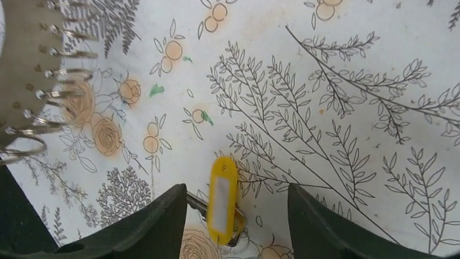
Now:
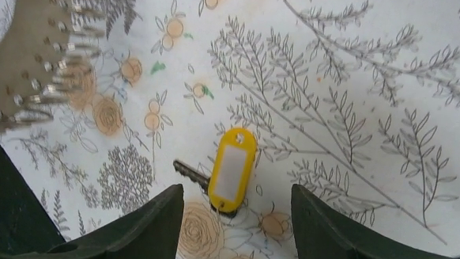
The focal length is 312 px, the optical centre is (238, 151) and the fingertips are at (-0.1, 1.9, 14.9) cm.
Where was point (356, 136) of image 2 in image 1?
[360, 172]
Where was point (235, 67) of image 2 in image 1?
[235, 94]
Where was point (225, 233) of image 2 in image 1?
out of view
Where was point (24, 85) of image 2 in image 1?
[16, 116]
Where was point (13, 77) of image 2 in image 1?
[5, 108]
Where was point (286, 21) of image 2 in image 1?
[288, 49]
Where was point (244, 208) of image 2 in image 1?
[244, 238]
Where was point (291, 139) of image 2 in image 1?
[292, 171]
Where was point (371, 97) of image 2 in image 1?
[375, 132]
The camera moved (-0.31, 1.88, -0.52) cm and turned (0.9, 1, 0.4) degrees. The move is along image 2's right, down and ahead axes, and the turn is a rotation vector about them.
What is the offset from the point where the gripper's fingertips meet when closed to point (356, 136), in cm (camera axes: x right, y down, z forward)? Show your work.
Match in image 1: (360, 172)
Lens distortion: small
Without the rotation = (360, 172) rotated by (-0.9, -1, -0.4) degrees = (354, 176)
Disparity in y = 176 - 136 = 40 px
Pixels from centre = 176 - 151 = 25 px
Depth = (focal length * move down - pixels from centre * move ahead) / disparity = (312 * 1.88 - 25 * (-0.52)) / 40 = (586.56 - (-13)) / 40 = 599.56 / 40 = 15.0 cm
Right of the camera = (x - centre x) * depth / focal length = (356 - 238) * 15.0 / 312 = 5.7 cm
Down from the camera = (y - centre y) * depth / focal length = (136 - 151) * 15.0 / 312 = -0.7 cm
Offset = (right, down, depth) - fingertips = (5.7, -0.7, 15.0) - (-0.1, 1.9, 14.9) = (5.8, -2.6, 0.1) cm
Between the fingers? no
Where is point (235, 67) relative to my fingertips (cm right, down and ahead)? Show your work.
Match in image 1: (235, 94)
Lens distortion: small
Without the rotation = (235, 94) rotated by (-0.9, -1, -0.4) degrees = (229, 99)
Disparity in y = 99 - 67 = 32 px
Pixels from centre = 99 - 151 = -52 px
Depth = (focal length * move down - pixels from centre * move ahead) / disparity = (312 * 1.88 - (-52) * (-0.52)) / 32 = (586.56 - 27.04) / 32 = 559.52 / 32 = 17.5 cm
Right of the camera = (x - centre x) * depth / focal length = (235 - 238) * 17.5 / 312 = -0.2 cm
Down from the camera = (y - centre y) * depth / focal length = (67 - 151) * 17.5 / 312 = -4.7 cm
Offset = (right, down, depth) - fingertips = (-0.2, -4.7, 17.5) - (-0.1, 1.9, 14.9) = (-0.1, -6.6, 2.6) cm
Between the fingers? no
